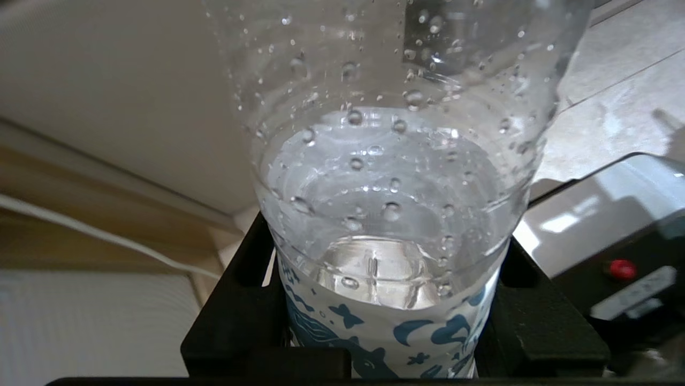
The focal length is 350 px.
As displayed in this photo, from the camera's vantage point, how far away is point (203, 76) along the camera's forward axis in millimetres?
360

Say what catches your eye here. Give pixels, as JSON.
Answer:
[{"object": "bottle", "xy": [390, 177]}]

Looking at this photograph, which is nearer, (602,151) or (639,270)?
(639,270)

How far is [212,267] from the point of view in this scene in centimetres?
70.6

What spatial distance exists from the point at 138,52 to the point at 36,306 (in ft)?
0.889

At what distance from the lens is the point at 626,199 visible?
0.465 metres

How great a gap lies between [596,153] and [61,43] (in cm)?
88.1

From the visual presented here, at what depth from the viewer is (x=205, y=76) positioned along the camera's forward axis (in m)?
0.360

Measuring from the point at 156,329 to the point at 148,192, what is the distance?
19.8 cm

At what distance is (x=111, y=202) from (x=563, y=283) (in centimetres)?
57.2

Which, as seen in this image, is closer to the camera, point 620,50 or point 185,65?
point 185,65

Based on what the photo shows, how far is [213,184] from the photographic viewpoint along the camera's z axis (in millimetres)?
579

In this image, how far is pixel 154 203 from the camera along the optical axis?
1.593 feet

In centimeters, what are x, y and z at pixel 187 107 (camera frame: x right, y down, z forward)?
(-17.1, -9.9, 38.8)

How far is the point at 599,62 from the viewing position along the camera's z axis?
0.778 meters

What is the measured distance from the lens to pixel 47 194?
0.341 meters

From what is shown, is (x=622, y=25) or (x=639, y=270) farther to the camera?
(x=622, y=25)

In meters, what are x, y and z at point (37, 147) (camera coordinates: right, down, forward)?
(-0.288, -0.047, 0.331)
